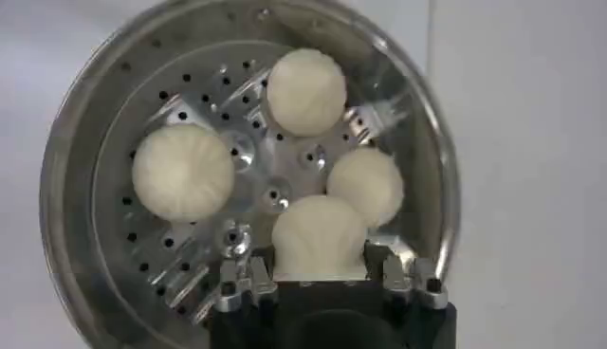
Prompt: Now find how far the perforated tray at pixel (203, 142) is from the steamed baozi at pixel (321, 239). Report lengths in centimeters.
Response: 11.3

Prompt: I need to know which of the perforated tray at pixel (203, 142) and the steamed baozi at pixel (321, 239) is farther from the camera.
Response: perforated tray

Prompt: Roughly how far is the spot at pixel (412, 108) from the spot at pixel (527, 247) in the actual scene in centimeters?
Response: 27.9

